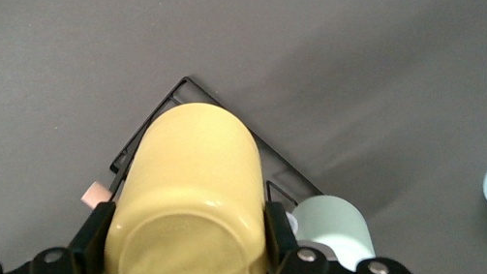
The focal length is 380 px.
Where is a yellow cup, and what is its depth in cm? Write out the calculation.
Location: (186, 258)
Edges: (115, 213), (262, 213)
Size in the image = 262 − 115 = 147 px
Real size ≈ 5.6 cm
Distance from the camera = focal length × real size ÷ size in the image = 380 × 5.6 ÷ 147 = 14.5 cm
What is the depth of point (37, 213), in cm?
42.6
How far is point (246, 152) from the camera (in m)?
0.182
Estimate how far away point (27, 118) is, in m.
0.403
